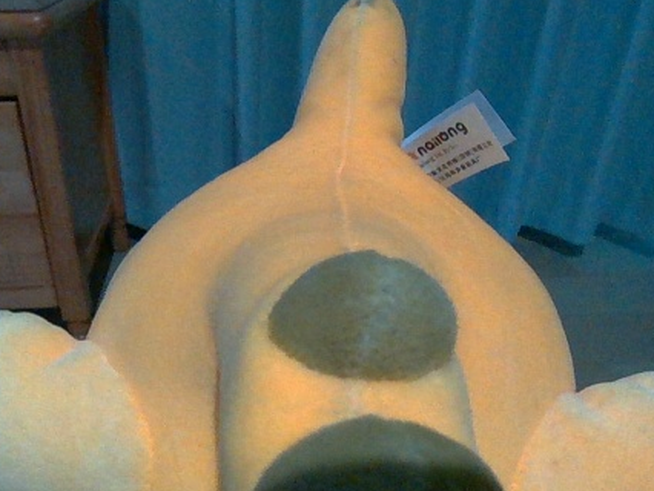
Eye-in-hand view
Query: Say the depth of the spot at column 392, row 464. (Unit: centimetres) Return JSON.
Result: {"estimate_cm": 6.0}
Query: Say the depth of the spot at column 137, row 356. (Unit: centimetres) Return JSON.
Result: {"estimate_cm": 11.8}
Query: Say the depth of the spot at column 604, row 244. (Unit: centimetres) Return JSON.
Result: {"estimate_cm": 119.2}
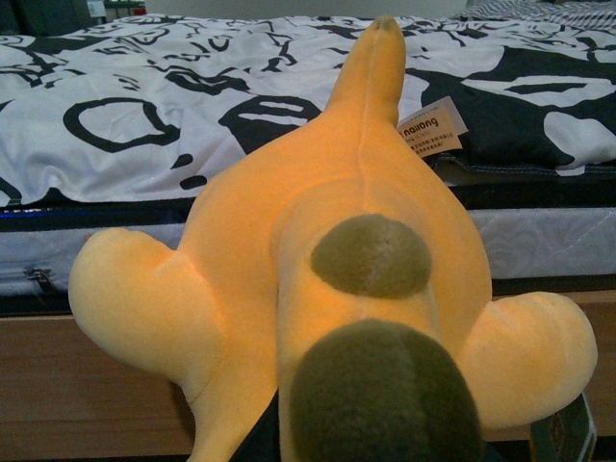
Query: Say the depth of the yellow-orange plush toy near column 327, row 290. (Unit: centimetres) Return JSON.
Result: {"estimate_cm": 6.9}
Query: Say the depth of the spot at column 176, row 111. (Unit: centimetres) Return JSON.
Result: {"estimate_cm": 27.6}
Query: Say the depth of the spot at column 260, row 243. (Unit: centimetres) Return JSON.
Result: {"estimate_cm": 11.4}
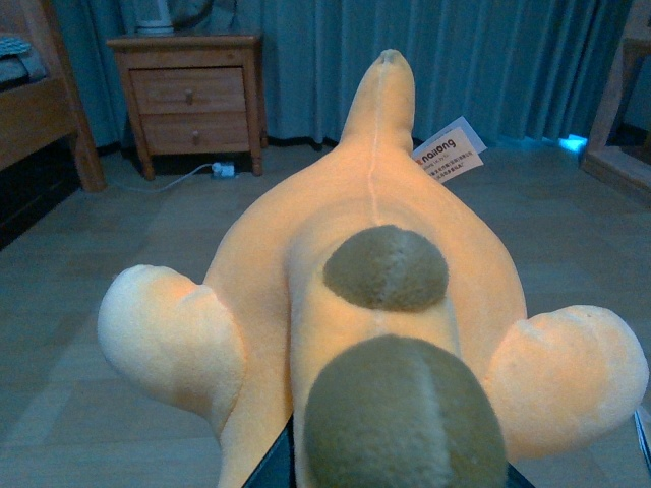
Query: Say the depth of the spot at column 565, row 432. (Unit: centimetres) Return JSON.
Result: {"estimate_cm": 11.1}
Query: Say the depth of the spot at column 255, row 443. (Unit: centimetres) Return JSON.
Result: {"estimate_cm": 11.1}
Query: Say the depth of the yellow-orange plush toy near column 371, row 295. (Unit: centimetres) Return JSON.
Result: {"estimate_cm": 6.8}
